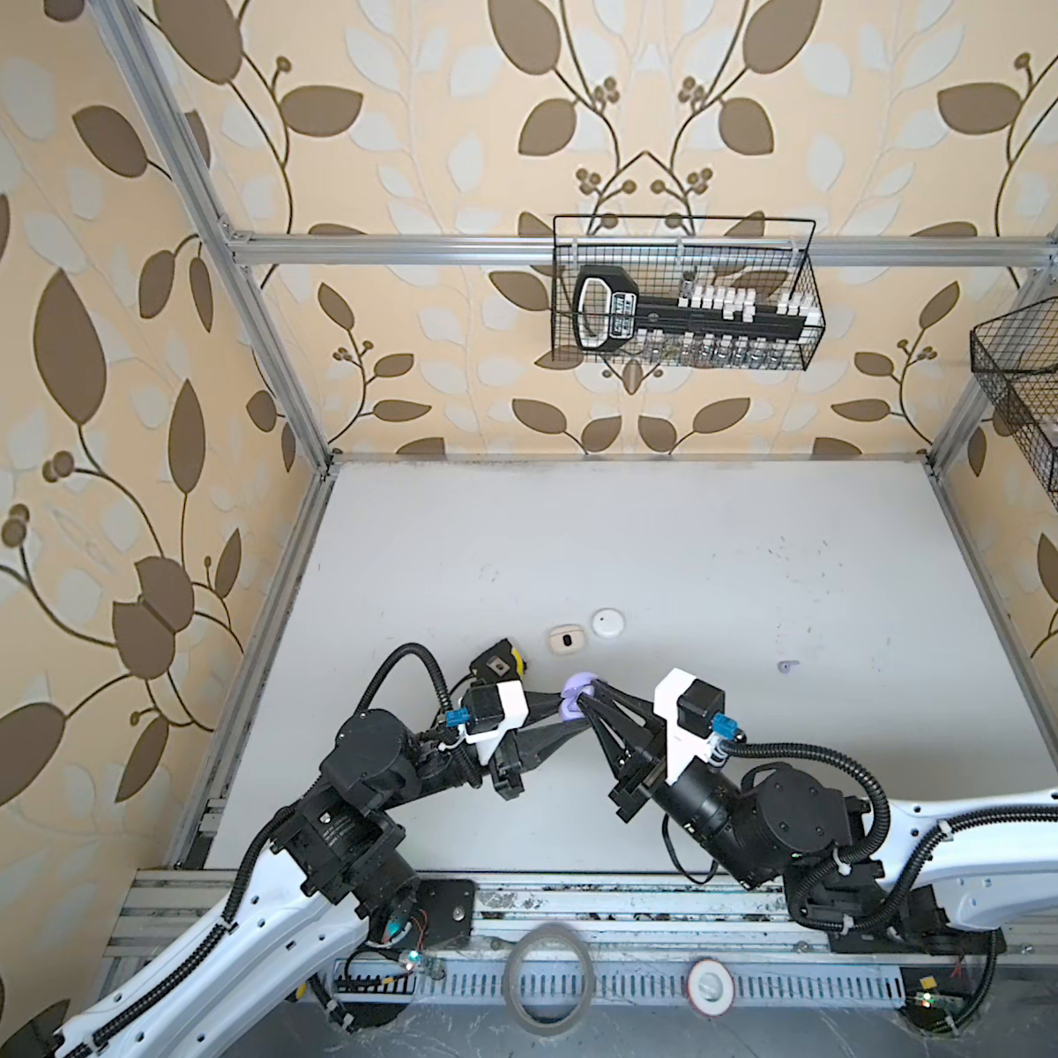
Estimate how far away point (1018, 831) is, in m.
0.460
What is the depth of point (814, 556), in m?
1.086
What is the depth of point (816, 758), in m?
0.427
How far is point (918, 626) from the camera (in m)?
0.997
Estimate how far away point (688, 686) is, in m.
0.497
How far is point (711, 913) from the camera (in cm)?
76.3
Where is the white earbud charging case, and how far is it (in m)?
(608, 622), 0.984 m
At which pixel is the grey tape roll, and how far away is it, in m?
(539, 932), 0.705 m
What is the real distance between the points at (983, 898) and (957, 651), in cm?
45.4
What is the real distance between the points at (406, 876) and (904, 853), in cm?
47.4
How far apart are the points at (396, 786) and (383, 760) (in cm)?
4.8
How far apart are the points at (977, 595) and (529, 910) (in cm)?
81.7
